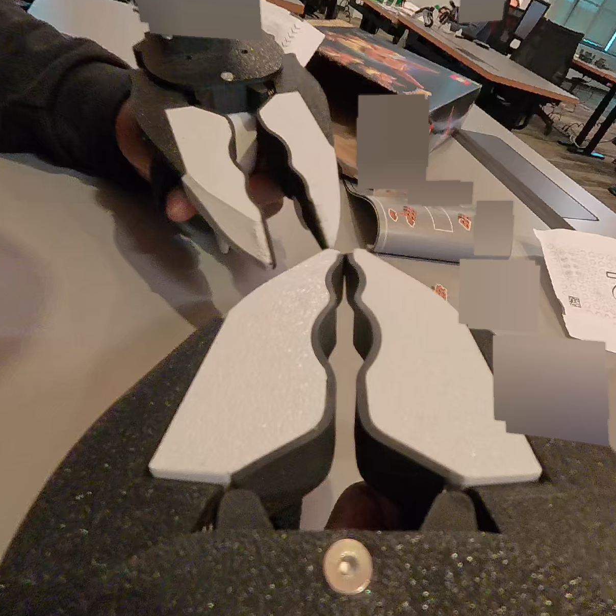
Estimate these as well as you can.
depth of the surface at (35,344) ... 21.2 centimeters
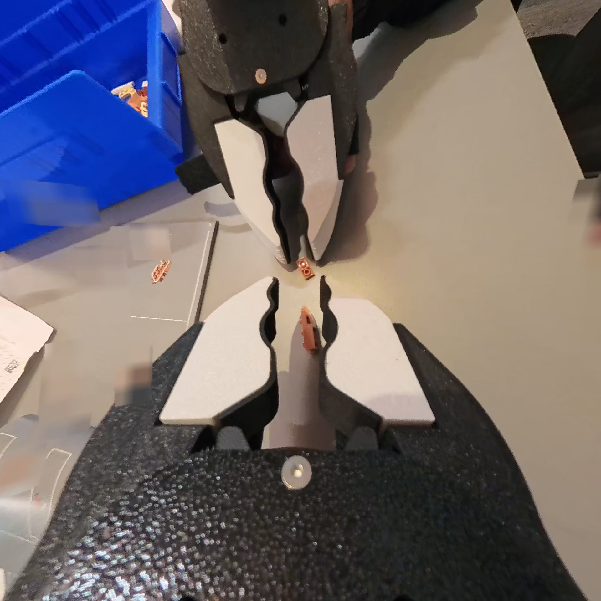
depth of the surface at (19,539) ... 16.4 centimeters
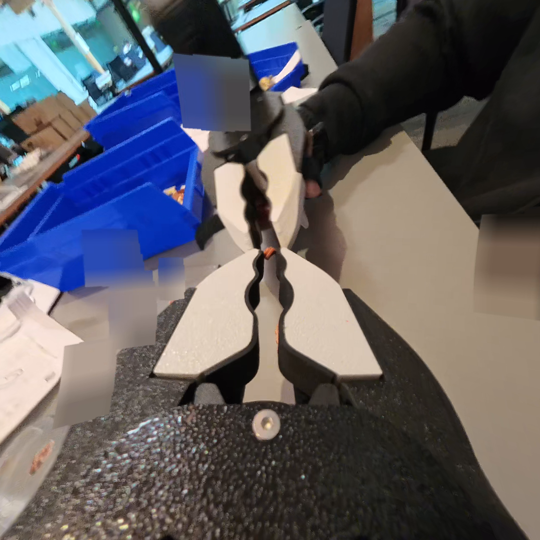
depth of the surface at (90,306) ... 33.6 centimeters
